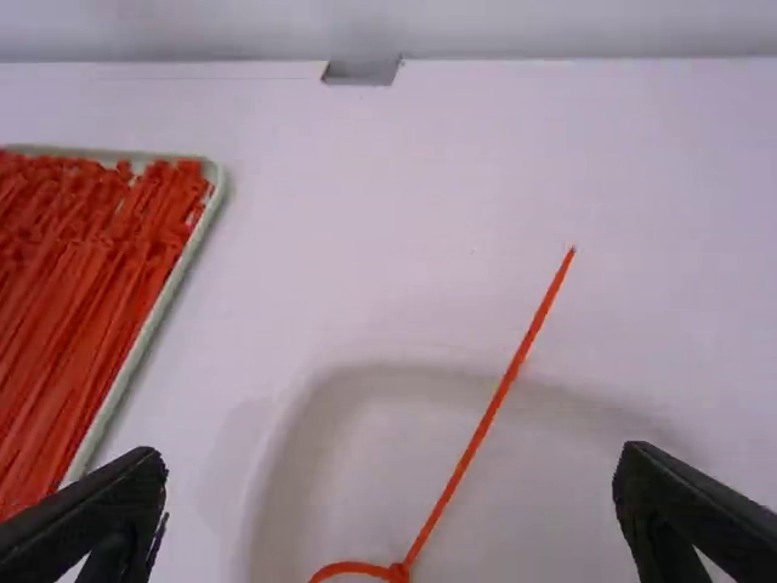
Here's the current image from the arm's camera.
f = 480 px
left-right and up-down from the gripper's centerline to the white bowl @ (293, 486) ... left by 47 millimetres; down by 106 millimetres
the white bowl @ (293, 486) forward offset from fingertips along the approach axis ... 92 millimetres
